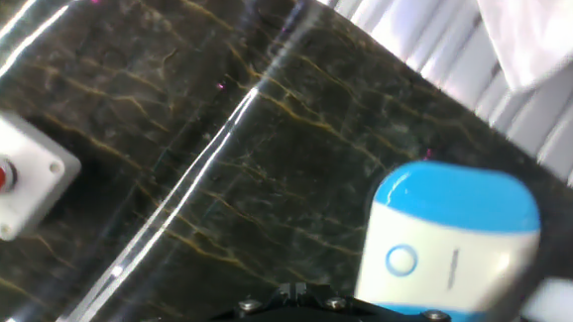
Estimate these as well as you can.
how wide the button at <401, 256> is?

27 mm

